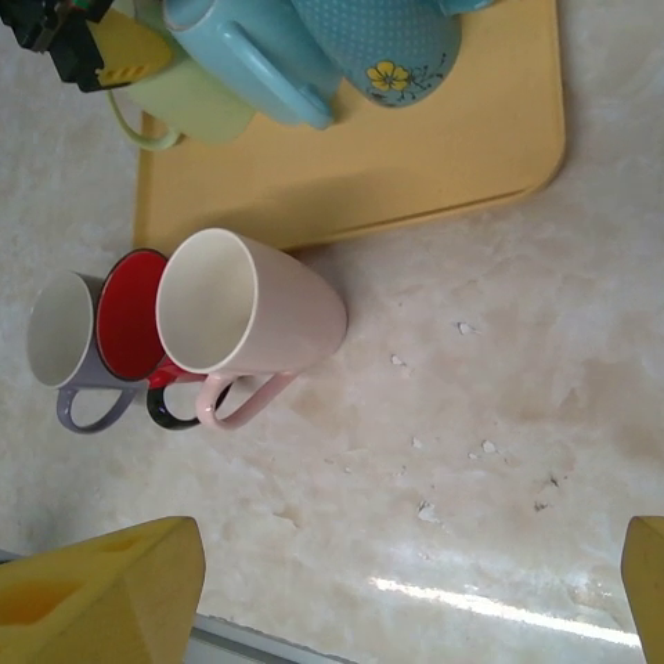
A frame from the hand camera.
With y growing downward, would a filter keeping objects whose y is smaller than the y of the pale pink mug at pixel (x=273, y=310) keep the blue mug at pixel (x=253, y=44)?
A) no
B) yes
B
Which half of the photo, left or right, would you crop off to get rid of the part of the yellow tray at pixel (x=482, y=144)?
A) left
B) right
B
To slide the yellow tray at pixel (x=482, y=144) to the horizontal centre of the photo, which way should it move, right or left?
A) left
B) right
A
